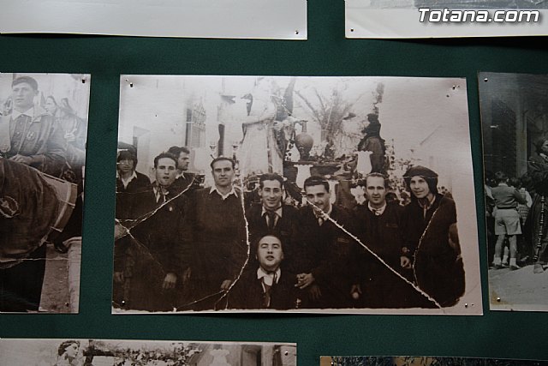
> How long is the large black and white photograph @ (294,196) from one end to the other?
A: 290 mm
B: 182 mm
A: 290 mm
